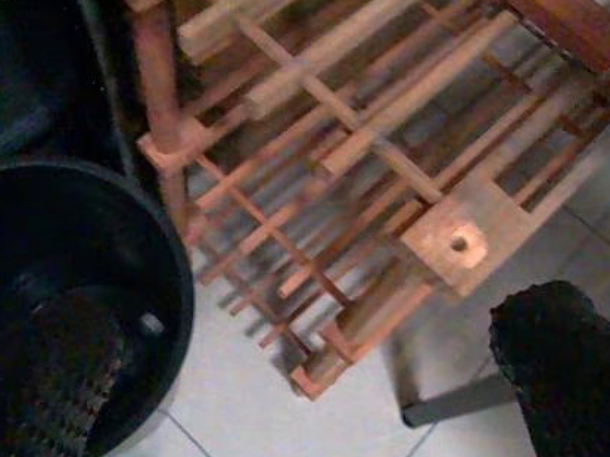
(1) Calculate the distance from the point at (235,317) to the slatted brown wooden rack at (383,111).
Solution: 46.0cm.
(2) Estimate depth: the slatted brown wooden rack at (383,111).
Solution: 29.3cm.
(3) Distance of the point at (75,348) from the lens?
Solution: 8.1cm.
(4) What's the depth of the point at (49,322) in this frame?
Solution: 8.0cm.
